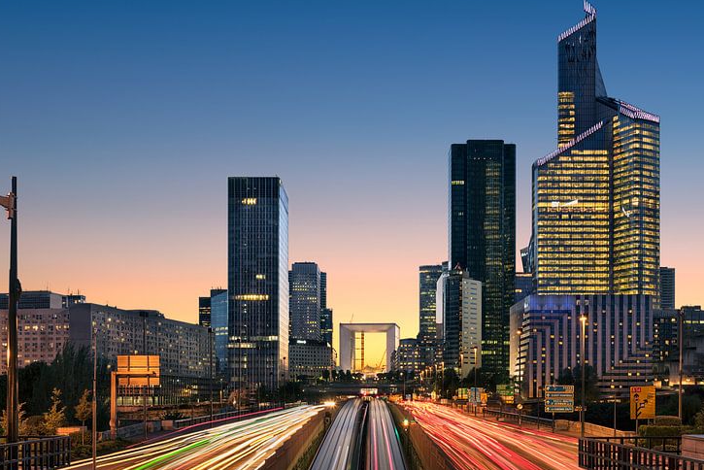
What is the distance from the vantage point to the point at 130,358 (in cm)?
7947

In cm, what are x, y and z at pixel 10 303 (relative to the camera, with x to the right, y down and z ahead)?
(-1141, 229, 2828)

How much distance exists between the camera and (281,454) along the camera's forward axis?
54.9m

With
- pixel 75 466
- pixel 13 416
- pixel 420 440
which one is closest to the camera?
pixel 13 416

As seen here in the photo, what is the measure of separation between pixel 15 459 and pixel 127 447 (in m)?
51.8

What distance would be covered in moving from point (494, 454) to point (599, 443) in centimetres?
3988

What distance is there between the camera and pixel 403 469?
71.4 meters

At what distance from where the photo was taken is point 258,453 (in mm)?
68412

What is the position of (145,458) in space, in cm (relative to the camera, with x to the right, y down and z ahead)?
(-1523, 1648, 6260)

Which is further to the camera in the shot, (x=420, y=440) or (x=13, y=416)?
(x=420, y=440)

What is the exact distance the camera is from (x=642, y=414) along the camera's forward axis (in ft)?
180

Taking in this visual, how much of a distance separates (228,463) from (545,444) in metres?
28.5

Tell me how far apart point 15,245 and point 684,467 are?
20.4 metres

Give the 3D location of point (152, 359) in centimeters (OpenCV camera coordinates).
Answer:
(-1859, 1165, 7930)

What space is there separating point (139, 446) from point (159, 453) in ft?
28.4

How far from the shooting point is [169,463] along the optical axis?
5912cm

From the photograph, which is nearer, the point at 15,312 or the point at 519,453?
the point at 15,312

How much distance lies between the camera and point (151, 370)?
78876mm

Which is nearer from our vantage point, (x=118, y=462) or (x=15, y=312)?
(x=15, y=312)

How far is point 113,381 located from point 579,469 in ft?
131

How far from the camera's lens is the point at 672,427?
52.8 metres

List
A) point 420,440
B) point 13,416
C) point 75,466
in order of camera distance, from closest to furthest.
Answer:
point 13,416, point 75,466, point 420,440

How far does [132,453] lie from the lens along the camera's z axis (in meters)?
68.4
